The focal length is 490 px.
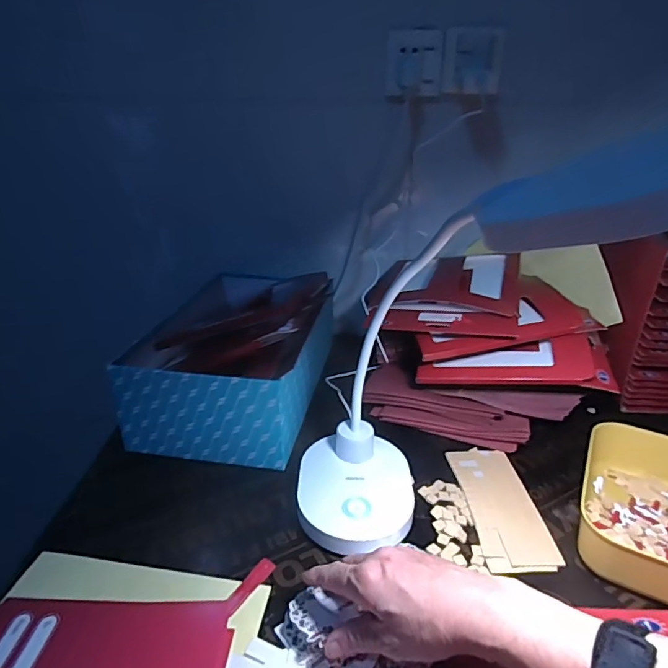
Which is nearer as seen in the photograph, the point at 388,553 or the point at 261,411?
the point at 388,553

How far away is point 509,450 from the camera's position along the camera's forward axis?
587mm

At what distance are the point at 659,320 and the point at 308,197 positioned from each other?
58.6 centimetres

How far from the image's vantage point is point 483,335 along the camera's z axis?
2.015 feet

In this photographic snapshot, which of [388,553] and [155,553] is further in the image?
[155,553]

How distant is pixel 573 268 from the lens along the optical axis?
72.9 centimetres

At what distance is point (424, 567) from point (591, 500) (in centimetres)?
27.3

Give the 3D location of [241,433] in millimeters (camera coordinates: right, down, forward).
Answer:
(-104, 112, 549)

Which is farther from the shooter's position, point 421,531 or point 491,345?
point 491,345

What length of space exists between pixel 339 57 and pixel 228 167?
0.857ft

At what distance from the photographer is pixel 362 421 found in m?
0.546

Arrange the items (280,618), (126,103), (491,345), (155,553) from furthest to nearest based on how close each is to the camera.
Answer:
(126,103)
(491,345)
(155,553)
(280,618)

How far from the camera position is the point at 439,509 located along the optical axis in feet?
1.665

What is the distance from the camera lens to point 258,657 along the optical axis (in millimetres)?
372

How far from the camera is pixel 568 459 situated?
23.72 inches

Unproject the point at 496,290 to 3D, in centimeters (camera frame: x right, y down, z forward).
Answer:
(22.2, -5.9, 66.7)

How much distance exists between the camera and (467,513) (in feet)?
1.647

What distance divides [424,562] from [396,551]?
0.022 meters

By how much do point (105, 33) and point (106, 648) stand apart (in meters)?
0.742

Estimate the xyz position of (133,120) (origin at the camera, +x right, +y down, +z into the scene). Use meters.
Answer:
(-0.305, -0.325, 0.740)

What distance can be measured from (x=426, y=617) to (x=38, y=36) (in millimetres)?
787

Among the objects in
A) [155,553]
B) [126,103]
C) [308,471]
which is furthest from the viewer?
[126,103]

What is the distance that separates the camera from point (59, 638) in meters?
0.351
